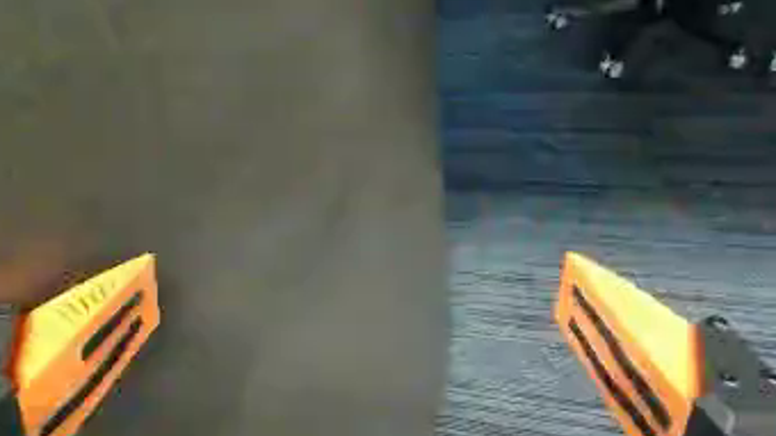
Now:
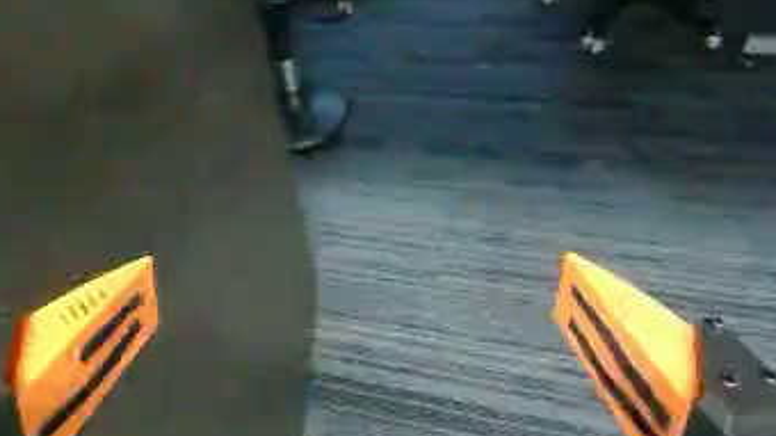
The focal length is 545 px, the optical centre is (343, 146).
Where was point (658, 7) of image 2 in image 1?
[677, 28]
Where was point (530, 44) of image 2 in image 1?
[544, 71]
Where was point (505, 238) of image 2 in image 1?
[532, 279]
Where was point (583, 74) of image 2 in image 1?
[603, 99]
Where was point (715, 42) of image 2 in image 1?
[739, 61]
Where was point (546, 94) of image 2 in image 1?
[565, 123]
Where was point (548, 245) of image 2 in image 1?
hidden
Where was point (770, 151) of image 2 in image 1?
out of view
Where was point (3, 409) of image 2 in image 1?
on the gripper
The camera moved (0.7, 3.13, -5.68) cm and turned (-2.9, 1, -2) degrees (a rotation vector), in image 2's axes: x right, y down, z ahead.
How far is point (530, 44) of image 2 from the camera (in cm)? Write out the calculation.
Match in image 1: (544, 71)
Lens distortion: small
Without the rotation = (544, 71) rotated by (2.9, -1, 2) degrees = (538, 50)
Parallax in x = 538 - 530 = 8 px, too small to triangulate
Depth by eye ≈ 188.6 cm
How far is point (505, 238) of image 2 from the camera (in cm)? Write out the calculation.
Match in image 1: (532, 279)
Lens distortion: small
Without the rotation = (532, 279) rotated by (2.9, -1, 2) degrees = (515, 256)
Parallax in y = 256 - 238 = 18 px
Pixels from centre = 256 - 146 = 110 px
Depth = (focal length * move down - pixels from centre * move ahead) / parallax = (545 * 3.13 - 110 * (-5.68)) / 18 = (1705.85 - (-624.8)) / 18 = 2330.65 / 18 = 129.5 cm
